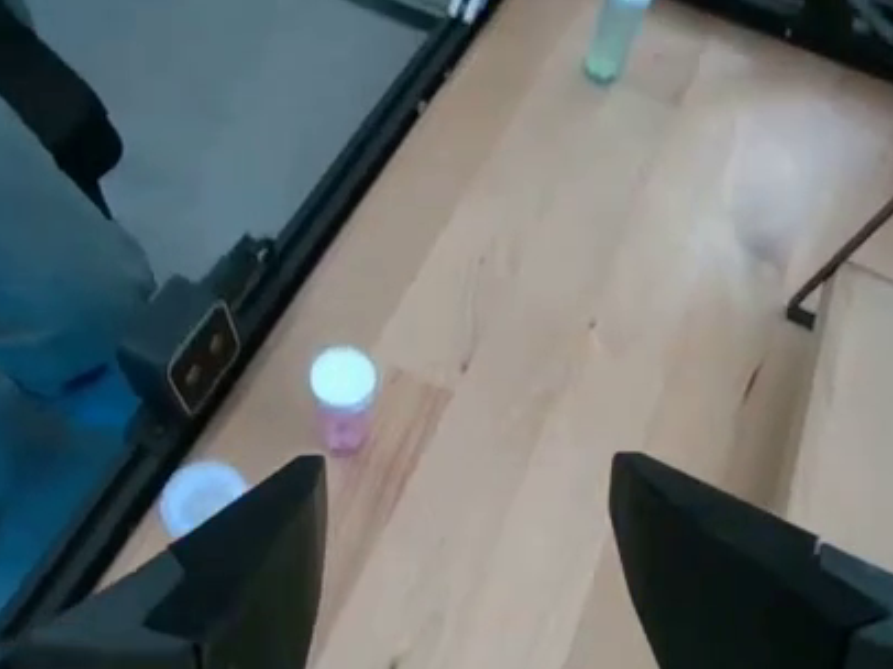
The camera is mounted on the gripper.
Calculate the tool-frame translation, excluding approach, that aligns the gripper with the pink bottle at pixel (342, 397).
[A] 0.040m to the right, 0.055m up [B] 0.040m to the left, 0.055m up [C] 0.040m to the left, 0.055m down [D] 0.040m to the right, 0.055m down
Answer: [C] 0.040m to the left, 0.055m down
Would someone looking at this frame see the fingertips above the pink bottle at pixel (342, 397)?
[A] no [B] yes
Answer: [A] no
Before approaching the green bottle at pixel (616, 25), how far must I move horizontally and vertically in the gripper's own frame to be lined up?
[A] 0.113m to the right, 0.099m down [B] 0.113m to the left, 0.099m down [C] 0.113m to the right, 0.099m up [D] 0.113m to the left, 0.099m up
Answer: [C] 0.113m to the right, 0.099m up
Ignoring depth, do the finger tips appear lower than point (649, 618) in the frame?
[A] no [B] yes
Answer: [A] no
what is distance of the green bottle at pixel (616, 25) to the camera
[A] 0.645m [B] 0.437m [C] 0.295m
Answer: [B] 0.437m
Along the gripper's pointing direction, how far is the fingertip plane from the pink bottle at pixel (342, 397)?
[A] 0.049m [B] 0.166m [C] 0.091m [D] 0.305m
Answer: [B] 0.166m
